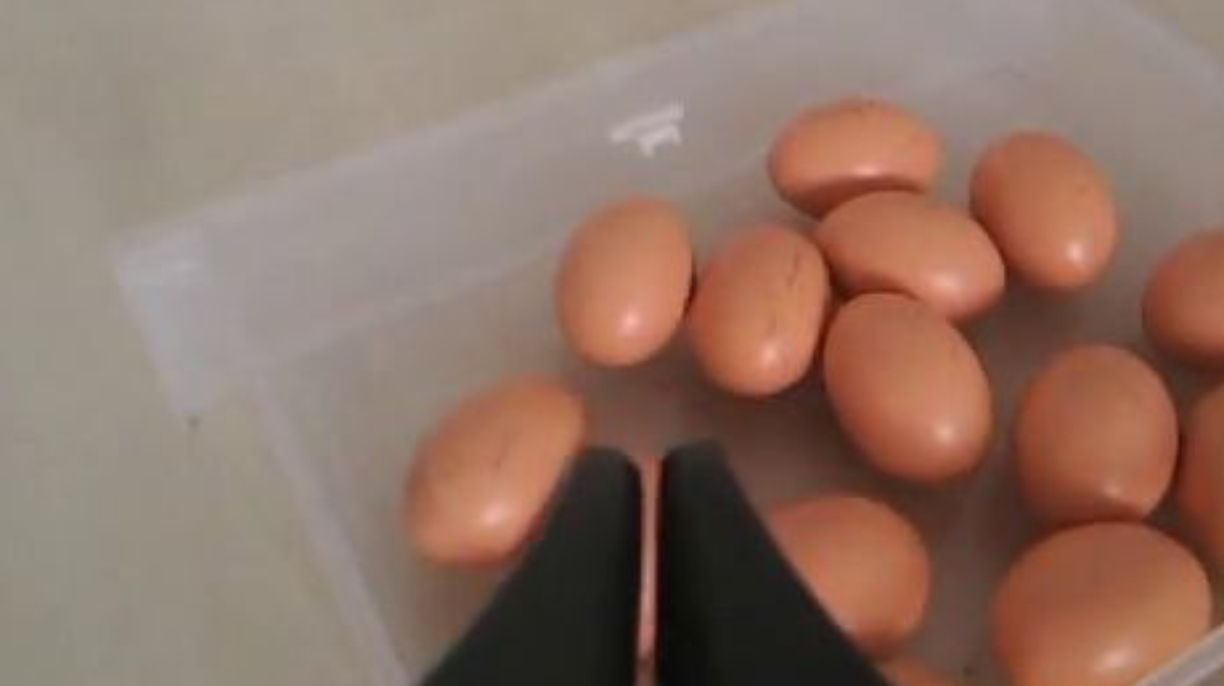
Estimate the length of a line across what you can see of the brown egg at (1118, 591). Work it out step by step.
Real size ≈ 5.3 cm
Opposite edges: (1008, 667), (1183, 548)
Size in the image = √((1183 − 1008)² + (667 − 548)²) = 212 px
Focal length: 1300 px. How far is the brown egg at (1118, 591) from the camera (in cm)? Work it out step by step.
Depth = focal length × real size ÷ size in the image = 1300 × 5.3 ÷ 212 = 32.5 cm
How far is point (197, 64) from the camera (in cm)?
52.1
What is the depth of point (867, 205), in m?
0.41
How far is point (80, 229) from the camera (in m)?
0.45
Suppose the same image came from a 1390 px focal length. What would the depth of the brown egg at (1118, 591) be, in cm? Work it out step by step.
Depth = focal length × real size ÷ size in the image = 1390 × 5.3 ÷ 212 = 34.8 cm
